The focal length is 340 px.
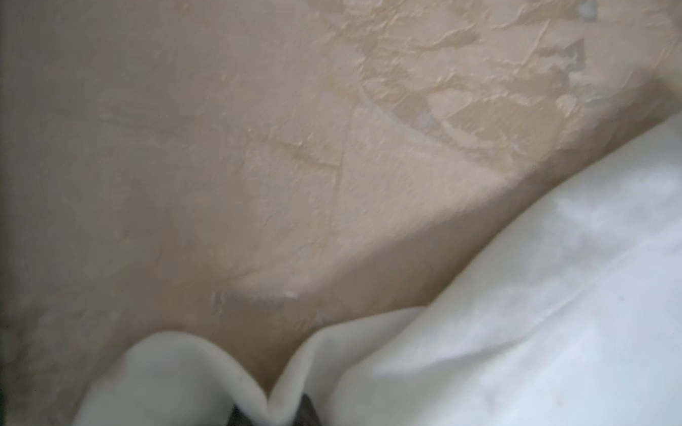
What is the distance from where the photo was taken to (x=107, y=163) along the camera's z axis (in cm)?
8.4

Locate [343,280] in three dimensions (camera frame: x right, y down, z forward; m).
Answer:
(0.000, 0.020, 0.111)

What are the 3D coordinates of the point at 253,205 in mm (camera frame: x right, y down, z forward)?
(-27, -2, 100)

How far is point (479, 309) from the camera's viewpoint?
10.9 centimetres

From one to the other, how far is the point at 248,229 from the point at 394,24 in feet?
0.25

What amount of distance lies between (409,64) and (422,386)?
0.09 m

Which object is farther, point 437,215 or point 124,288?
point 437,215

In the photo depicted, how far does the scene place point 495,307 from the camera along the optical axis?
0.359 ft

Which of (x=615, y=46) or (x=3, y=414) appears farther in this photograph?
(x=615, y=46)

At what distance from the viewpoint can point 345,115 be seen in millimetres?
108

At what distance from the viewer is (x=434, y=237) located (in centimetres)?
12.1

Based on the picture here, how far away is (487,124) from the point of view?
0.12 meters

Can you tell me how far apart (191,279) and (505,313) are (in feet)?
0.30

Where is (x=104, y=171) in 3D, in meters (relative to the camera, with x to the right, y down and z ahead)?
(-0.066, -0.011, 0.084)

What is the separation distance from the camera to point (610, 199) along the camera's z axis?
0.417 ft

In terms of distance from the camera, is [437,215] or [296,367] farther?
[437,215]

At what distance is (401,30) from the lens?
113 millimetres

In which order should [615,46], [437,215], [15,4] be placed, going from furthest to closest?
[615,46] → [437,215] → [15,4]

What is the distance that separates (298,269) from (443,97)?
70 mm

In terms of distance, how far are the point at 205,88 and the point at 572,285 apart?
12.1cm

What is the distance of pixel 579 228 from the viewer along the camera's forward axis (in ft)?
0.40

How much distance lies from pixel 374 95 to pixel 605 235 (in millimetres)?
83

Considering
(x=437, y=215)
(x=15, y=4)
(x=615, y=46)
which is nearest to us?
(x=15, y=4)
